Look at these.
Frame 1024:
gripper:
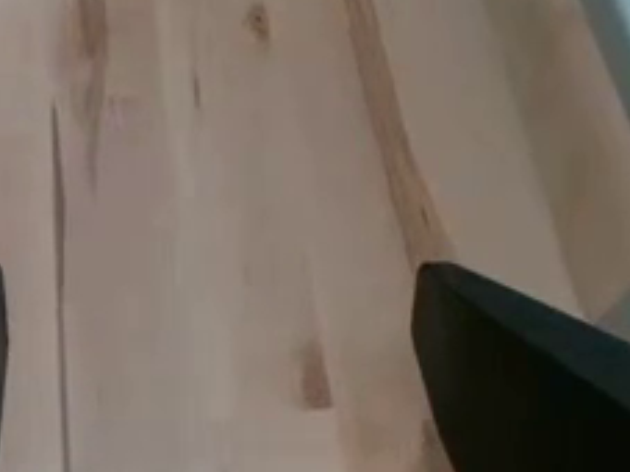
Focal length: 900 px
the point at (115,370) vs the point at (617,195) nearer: point at (115,370)
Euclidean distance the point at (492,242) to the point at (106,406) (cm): 14.5
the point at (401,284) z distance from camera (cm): 32.2
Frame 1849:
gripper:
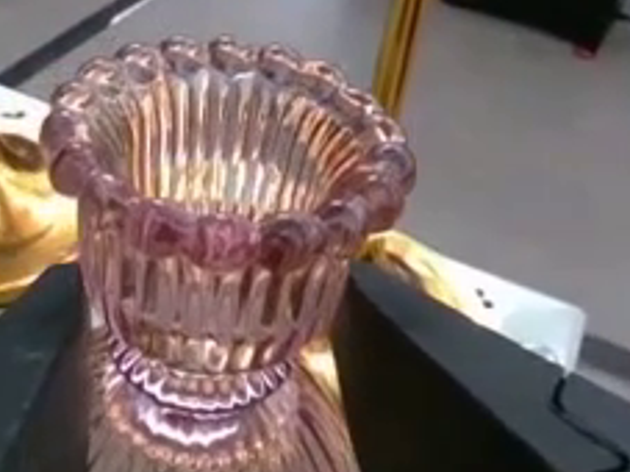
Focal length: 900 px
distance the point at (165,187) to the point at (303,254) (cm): 2.9
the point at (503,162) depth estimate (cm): 206.7
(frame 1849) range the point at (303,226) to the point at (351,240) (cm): 0.7
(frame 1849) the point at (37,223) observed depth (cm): 19.4
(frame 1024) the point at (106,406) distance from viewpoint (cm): 29.0
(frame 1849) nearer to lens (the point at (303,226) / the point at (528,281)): point at (303,226)
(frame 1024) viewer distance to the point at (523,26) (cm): 37.4
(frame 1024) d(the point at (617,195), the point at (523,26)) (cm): 7.8
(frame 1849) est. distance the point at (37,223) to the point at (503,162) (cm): 193.6
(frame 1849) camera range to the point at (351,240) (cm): 9.8
